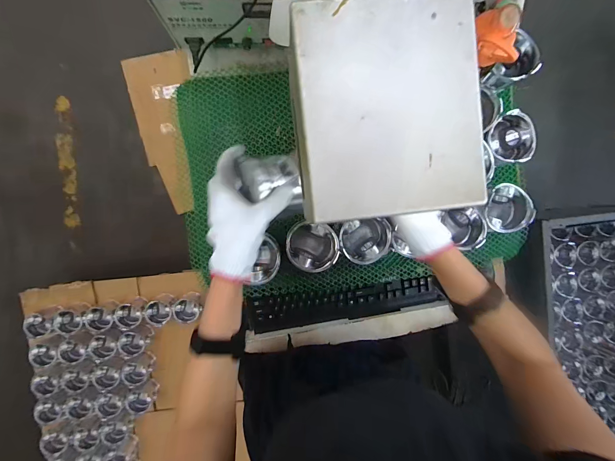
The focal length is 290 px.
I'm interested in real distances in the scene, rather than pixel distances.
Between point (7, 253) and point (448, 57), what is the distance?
179.0 cm

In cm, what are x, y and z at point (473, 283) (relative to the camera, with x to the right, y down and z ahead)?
(21.3, 6.8, 37.7)

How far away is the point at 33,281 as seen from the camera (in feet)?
4.28

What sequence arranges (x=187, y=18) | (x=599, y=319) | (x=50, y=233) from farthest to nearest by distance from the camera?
(x=50, y=233) > (x=599, y=319) > (x=187, y=18)

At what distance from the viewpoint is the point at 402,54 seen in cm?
14.9

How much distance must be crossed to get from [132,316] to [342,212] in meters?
1.20

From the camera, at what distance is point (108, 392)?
1075 millimetres

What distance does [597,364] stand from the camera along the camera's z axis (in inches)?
46.43

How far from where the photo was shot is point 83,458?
3.515 feet

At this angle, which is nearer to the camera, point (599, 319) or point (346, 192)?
point (346, 192)

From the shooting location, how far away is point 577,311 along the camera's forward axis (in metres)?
1.15

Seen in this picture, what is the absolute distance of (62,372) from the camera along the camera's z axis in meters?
1.05

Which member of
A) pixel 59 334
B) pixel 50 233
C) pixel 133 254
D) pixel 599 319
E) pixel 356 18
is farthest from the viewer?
pixel 133 254

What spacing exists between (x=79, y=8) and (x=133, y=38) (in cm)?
27.2

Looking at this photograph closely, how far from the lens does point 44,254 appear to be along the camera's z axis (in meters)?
1.31

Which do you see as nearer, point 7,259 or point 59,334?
point 59,334

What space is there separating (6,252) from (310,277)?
4.898ft

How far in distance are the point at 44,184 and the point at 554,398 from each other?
1.75 meters

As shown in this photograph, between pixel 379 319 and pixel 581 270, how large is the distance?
974 millimetres

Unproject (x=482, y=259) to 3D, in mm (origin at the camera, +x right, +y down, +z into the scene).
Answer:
(379, 63, 640)

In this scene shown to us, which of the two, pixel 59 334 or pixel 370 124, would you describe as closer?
pixel 370 124

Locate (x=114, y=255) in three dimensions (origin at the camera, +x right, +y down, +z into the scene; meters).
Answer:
(-1.012, 0.130, 1.544)

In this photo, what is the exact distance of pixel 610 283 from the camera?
1167mm
